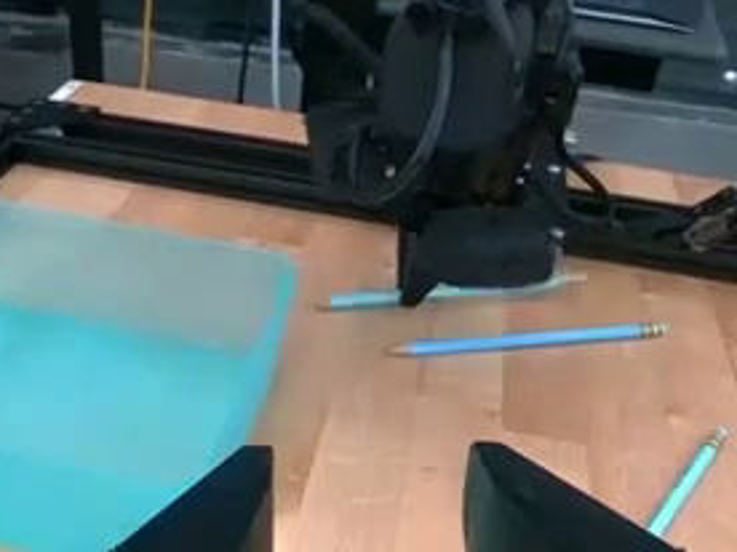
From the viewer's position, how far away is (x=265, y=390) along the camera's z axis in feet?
1.569

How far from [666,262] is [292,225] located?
272mm

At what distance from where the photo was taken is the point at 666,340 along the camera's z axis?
57.6 cm

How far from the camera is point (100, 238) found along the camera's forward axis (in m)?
0.501

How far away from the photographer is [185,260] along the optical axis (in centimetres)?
50.1

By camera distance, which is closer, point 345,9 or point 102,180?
point 102,180

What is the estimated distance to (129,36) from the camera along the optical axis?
122.15 inches

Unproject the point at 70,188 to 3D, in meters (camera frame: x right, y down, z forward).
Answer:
(-0.229, -0.067, 0.651)

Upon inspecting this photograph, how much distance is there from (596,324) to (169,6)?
3.035m

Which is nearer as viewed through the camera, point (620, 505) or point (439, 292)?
point (620, 505)

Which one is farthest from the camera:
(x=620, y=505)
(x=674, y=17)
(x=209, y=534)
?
(x=674, y=17)

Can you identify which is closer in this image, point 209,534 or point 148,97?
point 209,534

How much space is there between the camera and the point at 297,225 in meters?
0.646

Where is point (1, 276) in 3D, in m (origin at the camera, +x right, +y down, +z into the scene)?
(-0.225, 0.000, 0.511)

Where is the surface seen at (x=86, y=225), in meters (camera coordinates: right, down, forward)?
(-0.166, -0.030, 0.498)

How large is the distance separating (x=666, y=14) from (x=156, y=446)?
747mm

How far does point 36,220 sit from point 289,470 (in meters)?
0.214

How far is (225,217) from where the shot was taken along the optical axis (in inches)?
25.23

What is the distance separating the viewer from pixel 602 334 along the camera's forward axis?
56.6 centimetres

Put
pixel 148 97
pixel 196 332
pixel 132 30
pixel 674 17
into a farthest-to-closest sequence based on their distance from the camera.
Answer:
1. pixel 132 30
2. pixel 674 17
3. pixel 148 97
4. pixel 196 332

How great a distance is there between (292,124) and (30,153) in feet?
0.752

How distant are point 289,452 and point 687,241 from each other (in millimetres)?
352

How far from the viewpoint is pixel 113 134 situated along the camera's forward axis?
70.8 centimetres
